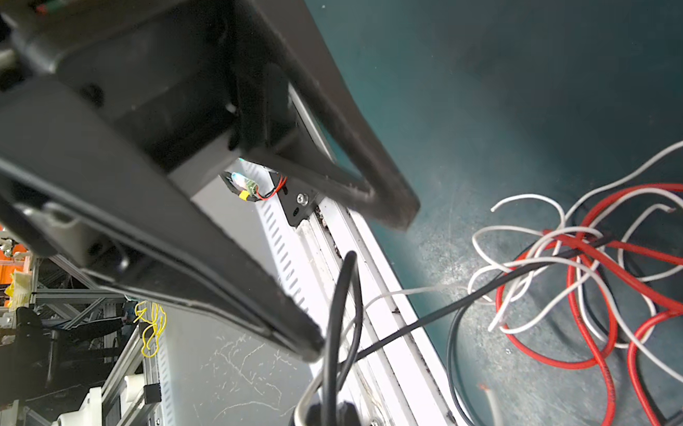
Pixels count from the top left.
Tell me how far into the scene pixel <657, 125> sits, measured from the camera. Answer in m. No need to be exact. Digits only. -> 0.18
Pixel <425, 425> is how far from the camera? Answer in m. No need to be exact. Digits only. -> 0.25
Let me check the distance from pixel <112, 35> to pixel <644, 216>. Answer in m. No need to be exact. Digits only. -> 0.23
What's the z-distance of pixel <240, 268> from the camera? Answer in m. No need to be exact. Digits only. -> 0.08
